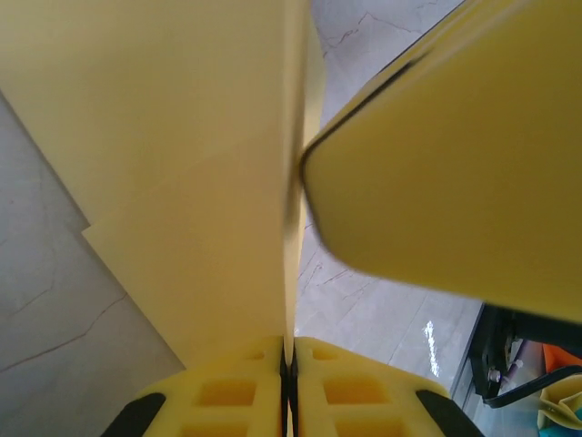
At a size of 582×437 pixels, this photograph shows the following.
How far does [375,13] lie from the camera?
0.159 metres

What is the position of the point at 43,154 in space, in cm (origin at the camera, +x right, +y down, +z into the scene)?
(-4.6, -1.2, 6.7)

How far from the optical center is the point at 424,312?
214 mm

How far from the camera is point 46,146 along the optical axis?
6.7 centimetres

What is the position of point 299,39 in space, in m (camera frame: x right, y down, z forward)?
(0.005, -0.061, 0.120)

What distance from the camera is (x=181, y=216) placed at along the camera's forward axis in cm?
8.7

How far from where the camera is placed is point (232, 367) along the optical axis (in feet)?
0.234

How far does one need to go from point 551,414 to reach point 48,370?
0.815 metres

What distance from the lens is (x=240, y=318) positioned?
0.099 meters

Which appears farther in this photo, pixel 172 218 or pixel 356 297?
pixel 356 297

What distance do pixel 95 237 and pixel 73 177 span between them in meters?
0.013

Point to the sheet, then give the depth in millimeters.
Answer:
[183, 182], 87 millimeters

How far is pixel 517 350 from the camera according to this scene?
41.0 cm

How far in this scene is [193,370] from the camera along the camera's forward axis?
0.070 meters

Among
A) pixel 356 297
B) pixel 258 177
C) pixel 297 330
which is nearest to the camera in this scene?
pixel 258 177

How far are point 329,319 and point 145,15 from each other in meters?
0.115

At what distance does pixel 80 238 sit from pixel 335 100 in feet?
0.335

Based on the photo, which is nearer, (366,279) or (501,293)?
(501,293)
